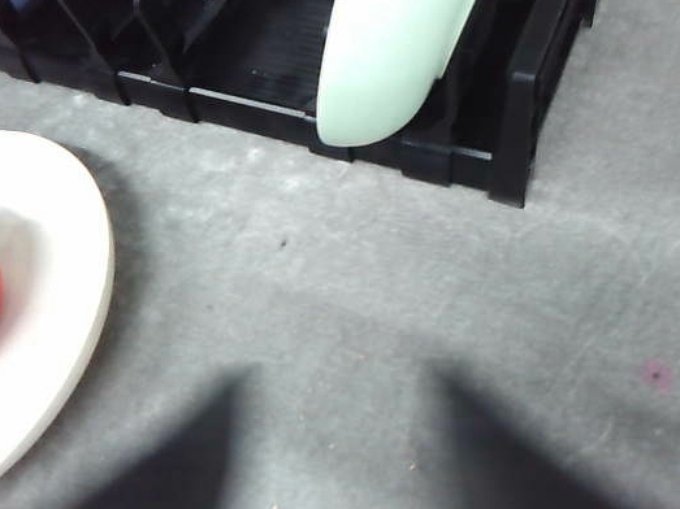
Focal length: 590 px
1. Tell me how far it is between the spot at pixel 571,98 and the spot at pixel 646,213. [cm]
Around 6.6 centimetres, point to point.
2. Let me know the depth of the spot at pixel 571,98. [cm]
Somewhere near 26.7 centimetres.
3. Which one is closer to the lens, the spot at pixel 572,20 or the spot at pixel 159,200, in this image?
The nearer one is the spot at pixel 572,20.
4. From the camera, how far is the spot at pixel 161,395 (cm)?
Its depth is about 24.9 centimetres.
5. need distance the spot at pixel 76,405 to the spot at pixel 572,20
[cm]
Close to 26.5 centimetres.
